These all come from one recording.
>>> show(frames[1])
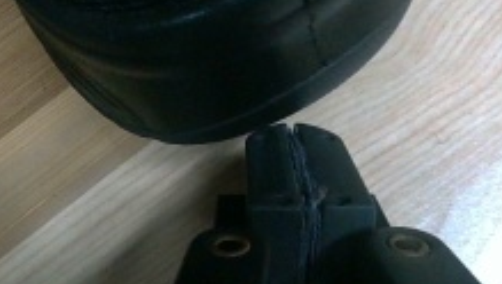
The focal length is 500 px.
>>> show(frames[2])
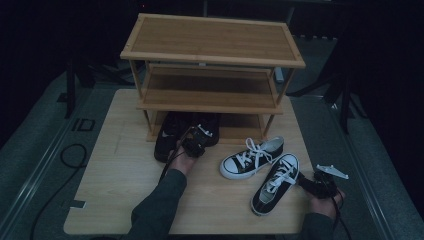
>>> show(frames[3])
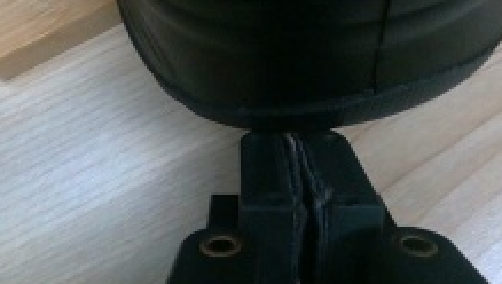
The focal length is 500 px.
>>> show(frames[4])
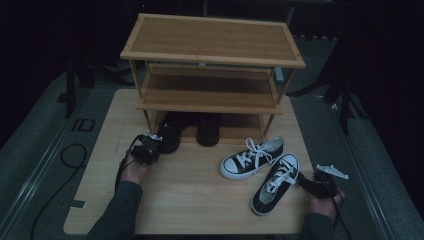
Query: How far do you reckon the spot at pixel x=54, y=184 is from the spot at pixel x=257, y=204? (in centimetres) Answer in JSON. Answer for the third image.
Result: {"estimate_cm": 7.0}
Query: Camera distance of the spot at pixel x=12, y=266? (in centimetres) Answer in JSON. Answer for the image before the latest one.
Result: {"estimate_cm": 12.0}
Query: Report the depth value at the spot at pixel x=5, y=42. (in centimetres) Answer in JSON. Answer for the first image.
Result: {"estimate_cm": 13.0}
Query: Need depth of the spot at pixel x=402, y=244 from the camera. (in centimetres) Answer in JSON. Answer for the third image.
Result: {"estimate_cm": 7.3}
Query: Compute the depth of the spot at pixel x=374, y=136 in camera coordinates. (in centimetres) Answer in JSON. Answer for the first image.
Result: {"estimate_cm": 12.0}
